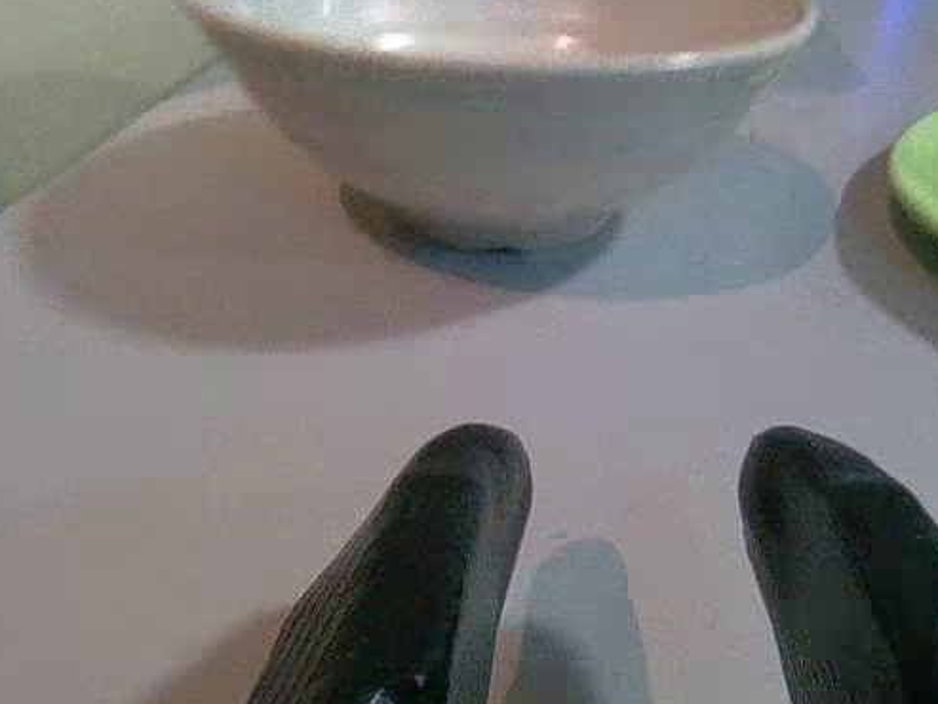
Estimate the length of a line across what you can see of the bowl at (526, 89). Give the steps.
Real size ≈ 11.7 cm
Edge pixels: (248, 89), (758, 89)
Size in the image = 758 − 248 = 510 px
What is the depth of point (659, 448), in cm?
17.2
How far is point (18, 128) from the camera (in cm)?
28.7
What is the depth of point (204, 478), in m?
0.16
